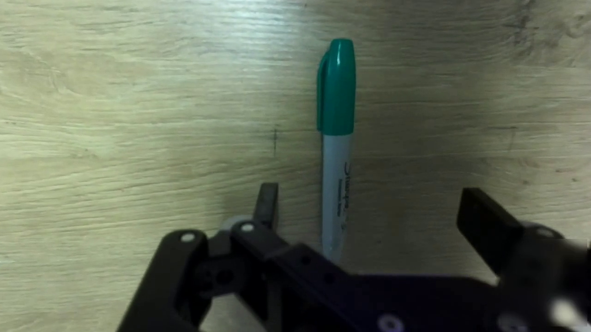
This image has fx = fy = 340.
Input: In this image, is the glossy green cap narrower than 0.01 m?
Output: No
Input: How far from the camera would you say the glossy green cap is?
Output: 0.184 m
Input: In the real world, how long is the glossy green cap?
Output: 0.052 m
